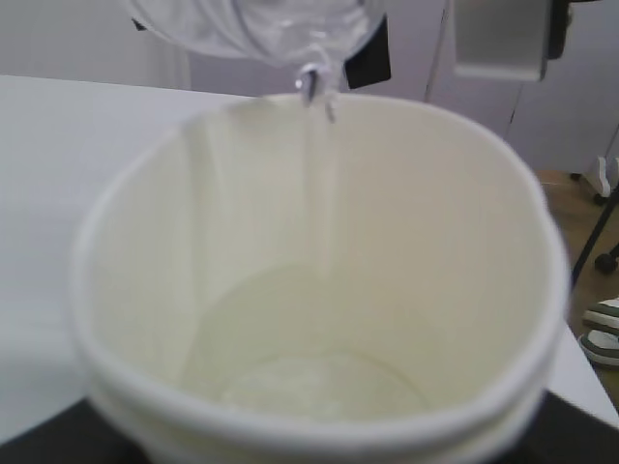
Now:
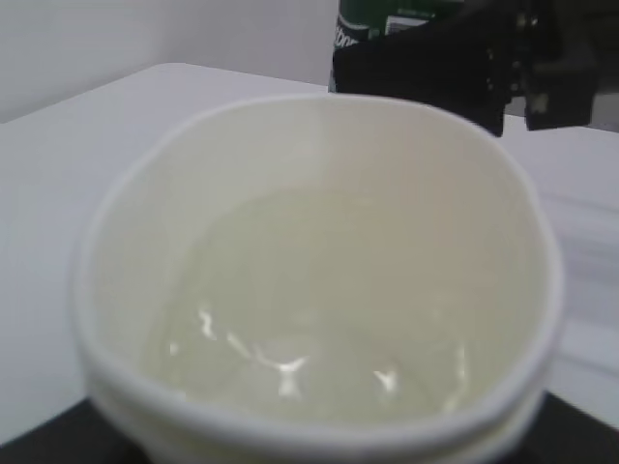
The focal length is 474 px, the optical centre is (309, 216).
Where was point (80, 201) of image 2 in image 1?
out of view
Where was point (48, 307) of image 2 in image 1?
out of view
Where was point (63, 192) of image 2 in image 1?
out of view
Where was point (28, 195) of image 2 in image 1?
out of view
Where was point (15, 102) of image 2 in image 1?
out of view
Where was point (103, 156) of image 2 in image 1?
out of view
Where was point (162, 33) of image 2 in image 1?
out of view
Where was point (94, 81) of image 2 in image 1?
out of view
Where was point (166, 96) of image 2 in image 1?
out of view
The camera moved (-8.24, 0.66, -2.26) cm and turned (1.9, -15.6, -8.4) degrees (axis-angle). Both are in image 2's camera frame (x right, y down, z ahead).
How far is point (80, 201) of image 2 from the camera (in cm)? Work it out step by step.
Same point in image 1: out of view, so can't triangulate
Depth by eye: about 29.4 cm
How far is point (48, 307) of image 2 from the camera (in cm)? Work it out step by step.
Same point in image 1: out of view, so can't triangulate
Depth by eye: about 21.6 cm
